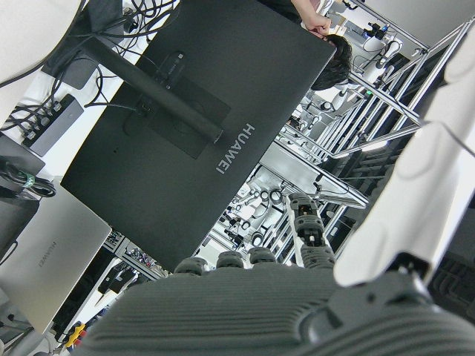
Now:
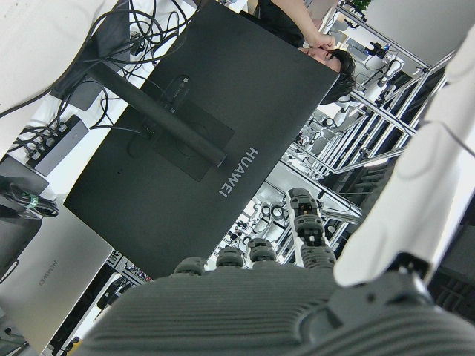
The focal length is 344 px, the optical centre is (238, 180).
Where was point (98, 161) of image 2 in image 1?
[94, 140]
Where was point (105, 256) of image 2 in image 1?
[103, 236]
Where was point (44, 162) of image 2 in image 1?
[39, 142]
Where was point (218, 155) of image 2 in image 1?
[214, 131]
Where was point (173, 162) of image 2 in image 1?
[169, 139]
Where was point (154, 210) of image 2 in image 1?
[151, 188]
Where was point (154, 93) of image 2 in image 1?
[149, 69]
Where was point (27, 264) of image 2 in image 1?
[27, 245]
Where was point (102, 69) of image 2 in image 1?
[95, 45]
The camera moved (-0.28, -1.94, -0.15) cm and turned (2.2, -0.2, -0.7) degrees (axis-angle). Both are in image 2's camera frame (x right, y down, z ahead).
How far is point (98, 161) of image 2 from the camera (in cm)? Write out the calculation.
Same point in image 1: (94, 140)
Lens distortion: small
Corrected for the turn = (94, 140) rotated by (-2.2, 0.2, 0.7) degrees = (96, 152)
Disparity in y = 152 - 161 = -9 px, too small to triangulate
Depth: about 70.4 cm
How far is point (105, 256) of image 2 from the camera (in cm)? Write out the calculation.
Same point in image 1: (103, 236)
Lens distortion: small
Corrected for the turn = (103, 236) rotated by (-2.2, 0.2, 0.7) degrees = (103, 248)
Disparity in y = 248 - 256 = -8 px, too small to triangulate
Depth: about 82.6 cm
